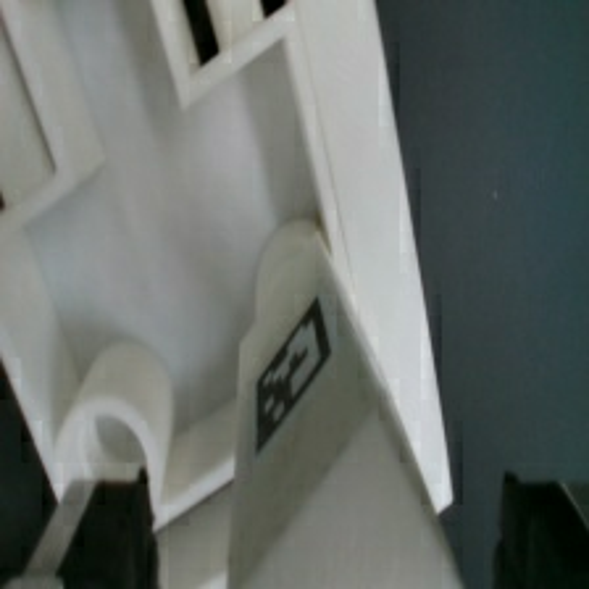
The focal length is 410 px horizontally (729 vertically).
<question>Is the tag located at (x=290, y=374) in front of the flat slanted white panel located at (x=329, y=159), as seen from the camera? Reply YES or NO.</question>
<answer>YES.</answer>
<question>What is the distance between the camera and the point at (x=172, y=211) in inches?</question>
<answer>5.8</answer>
<question>Where along the depth axis is the point at (x=295, y=308), counting from the camera in inches?</question>
<answer>4.4</answer>
<question>Depth to the point at (x=40, y=400), please. (in inches)</question>
<answer>5.2</answer>
